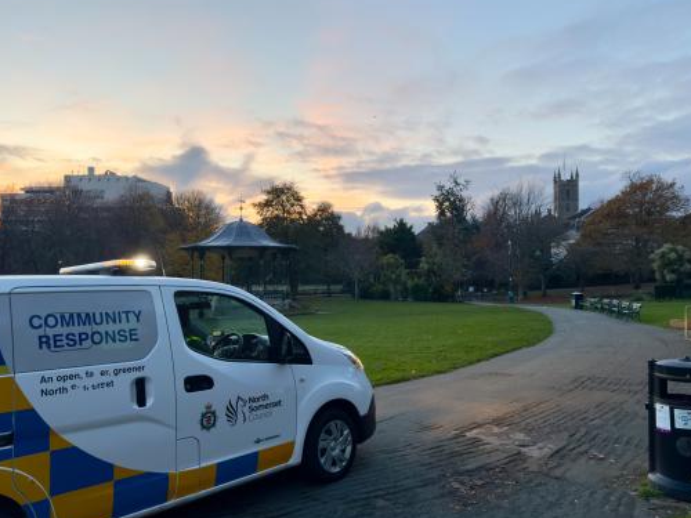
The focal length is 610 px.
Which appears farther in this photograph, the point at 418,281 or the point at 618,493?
the point at 418,281

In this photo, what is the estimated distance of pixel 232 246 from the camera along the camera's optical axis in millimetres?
34167

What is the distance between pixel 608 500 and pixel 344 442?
2420 mm

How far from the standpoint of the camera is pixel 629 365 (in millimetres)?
13140

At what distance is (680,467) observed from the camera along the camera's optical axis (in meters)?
5.30

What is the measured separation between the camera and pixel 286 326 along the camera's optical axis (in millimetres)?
5697

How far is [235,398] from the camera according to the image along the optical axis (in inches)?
199

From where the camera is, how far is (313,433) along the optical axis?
5791 millimetres

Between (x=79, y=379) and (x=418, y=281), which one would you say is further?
(x=418, y=281)

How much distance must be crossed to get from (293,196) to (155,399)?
58.5 metres

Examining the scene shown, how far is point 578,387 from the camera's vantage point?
421 inches

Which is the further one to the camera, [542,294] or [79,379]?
[542,294]

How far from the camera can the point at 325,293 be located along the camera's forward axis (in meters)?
70.9

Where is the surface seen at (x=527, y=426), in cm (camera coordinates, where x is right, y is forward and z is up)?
(236, 801, -217)

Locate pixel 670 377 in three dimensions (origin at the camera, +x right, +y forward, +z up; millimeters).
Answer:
(2812, 5341, -1028)

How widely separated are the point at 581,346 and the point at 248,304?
44.9 ft

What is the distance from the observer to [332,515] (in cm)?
508

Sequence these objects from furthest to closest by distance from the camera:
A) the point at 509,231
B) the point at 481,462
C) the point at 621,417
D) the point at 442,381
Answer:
1. the point at 509,231
2. the point at 442,381
3. the point at 621,417
4. the point at 481,462

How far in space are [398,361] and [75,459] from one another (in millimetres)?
10577

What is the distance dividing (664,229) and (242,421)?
57687 mm

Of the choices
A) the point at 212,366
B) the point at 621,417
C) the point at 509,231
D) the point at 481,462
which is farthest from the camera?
the point at 509,231

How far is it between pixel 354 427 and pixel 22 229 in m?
46.9

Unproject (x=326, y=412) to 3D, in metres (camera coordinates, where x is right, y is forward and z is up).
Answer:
(-0.18, 5.94, -1.49)
